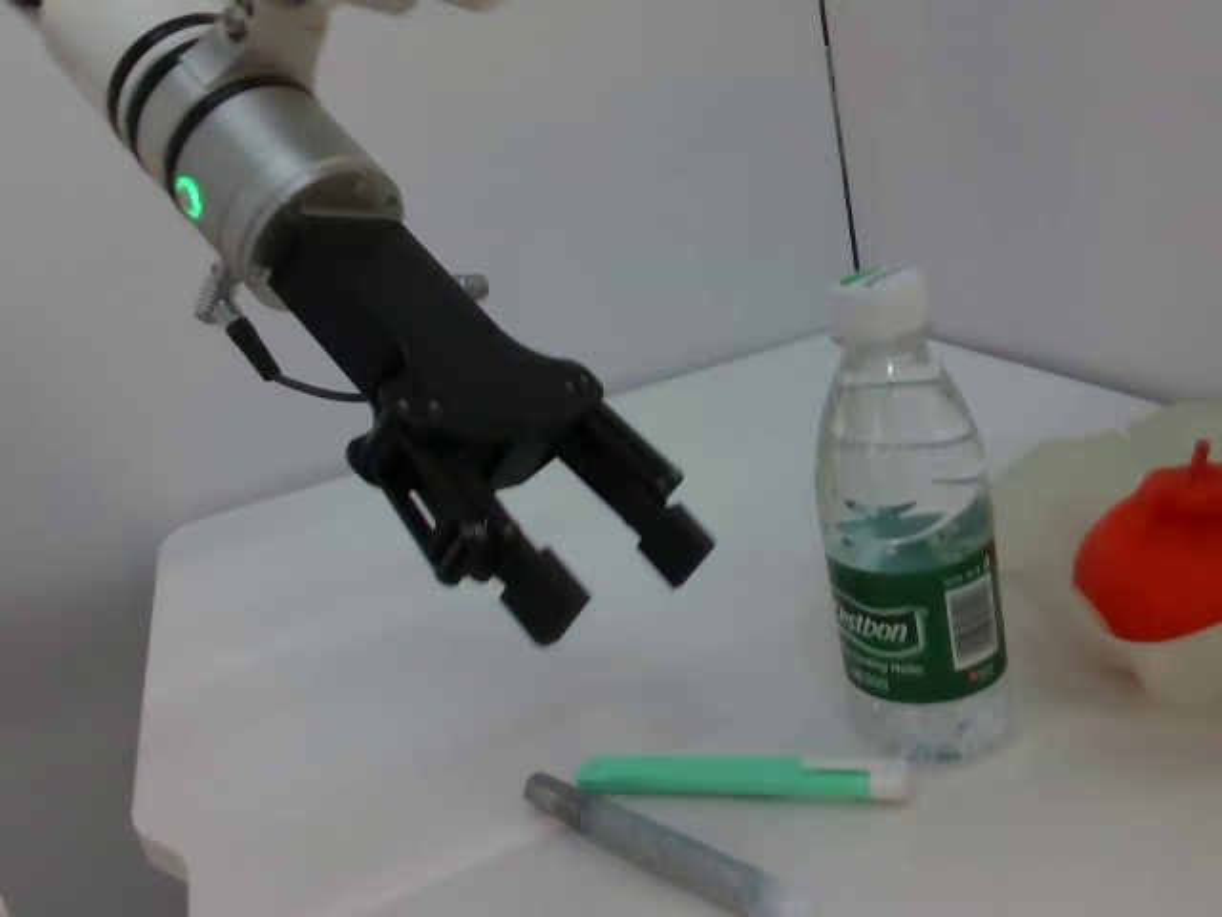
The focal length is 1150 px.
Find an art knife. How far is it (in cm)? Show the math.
Pixel: (741, 776)
Edge pixels: (577, 774), (906, 781)
Apparent span = sqrt((906 - 577)^2 + (781 - 774)^2) = 329 px
True span: about 12.3 cm
Depth = focal length * true span / apparent span = 1150 * 12.3 / 329 = 43.0 cm
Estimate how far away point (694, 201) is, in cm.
92.8
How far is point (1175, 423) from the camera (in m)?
0.518
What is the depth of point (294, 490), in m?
0.887
